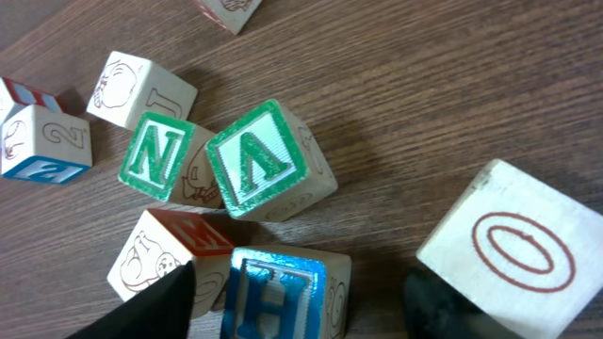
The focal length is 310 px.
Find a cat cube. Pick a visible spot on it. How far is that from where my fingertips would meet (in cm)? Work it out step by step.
Where the fingertips would meet: at (297, 281), depth ≈ 9.5 cm
Cat cube: at (138, 88), depth ≈ 12.4 cm
Forward = object depth - fingertip depth = 12.4 - 9.5 = 2.9 cm
Right of the fingertips ≈ -6.5 cm
Down from the fingertips ≈ -6.8 cm
Total distance = √(forward² + right² + down²) = √(2.9² + (-6.5)² + (-6.8)²) = 9.8 cm
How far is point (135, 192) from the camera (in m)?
0.155
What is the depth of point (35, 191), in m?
0.190
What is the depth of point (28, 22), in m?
0.235
